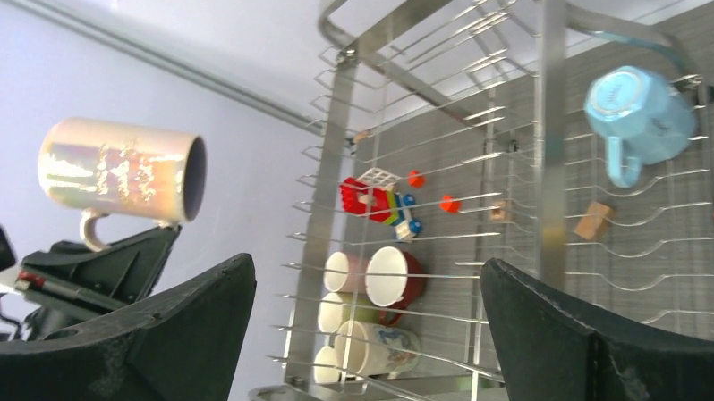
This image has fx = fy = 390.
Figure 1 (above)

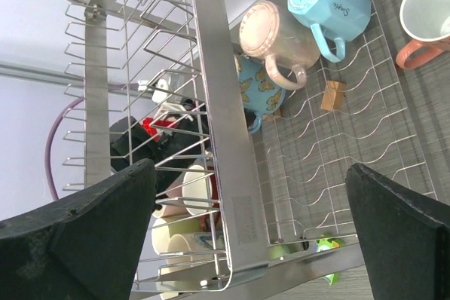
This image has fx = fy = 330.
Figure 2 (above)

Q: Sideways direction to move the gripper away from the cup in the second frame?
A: left
